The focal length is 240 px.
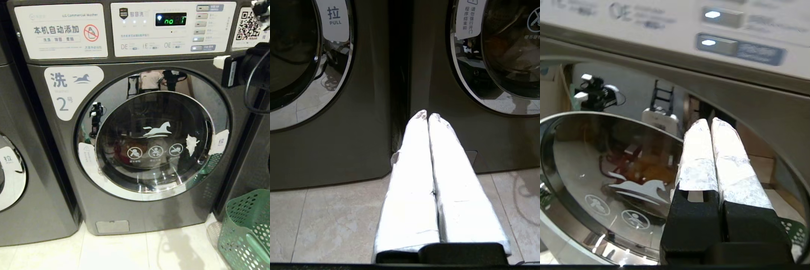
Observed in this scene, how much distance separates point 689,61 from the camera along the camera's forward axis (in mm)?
204

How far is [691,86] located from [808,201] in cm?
19.8

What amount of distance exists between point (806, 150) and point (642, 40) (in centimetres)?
18.3

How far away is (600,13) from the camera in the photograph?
7.90 inches

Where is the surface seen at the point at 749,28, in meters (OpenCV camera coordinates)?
(0.053, -0.077, 0.172)

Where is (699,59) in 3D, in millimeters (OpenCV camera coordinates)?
(20, -62, 199)

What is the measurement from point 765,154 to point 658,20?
16.4cm

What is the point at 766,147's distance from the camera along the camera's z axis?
24.2 centimetres

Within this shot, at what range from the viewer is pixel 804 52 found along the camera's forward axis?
6.75 inches

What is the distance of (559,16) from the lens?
8.50 inches

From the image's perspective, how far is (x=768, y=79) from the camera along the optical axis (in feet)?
0.635

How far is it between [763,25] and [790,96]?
0.210 feet

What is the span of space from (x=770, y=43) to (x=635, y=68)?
11.9 centimetres

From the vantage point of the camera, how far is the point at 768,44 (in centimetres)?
17.5

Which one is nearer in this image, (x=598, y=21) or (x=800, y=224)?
(x=598, y=21)

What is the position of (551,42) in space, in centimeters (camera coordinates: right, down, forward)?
(-11.6, -8.8, 23.8)

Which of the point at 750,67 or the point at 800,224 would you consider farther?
the point at 800,224

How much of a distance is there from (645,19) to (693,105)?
0.087 m

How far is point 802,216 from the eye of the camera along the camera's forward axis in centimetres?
30.2

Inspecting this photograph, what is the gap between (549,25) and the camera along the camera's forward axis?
0.226m
